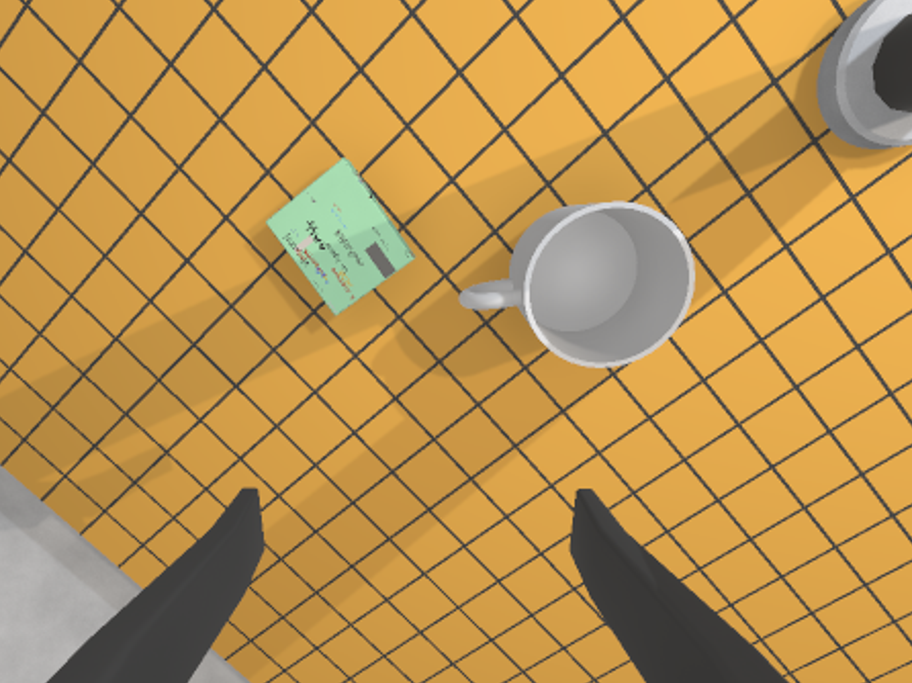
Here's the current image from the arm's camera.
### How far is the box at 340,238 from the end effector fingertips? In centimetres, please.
25.5

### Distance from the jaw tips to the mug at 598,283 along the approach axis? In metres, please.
0.246

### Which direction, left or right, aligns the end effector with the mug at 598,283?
right

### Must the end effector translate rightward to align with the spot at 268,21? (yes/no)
No

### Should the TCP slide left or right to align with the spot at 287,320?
left

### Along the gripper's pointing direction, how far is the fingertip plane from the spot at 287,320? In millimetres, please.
266

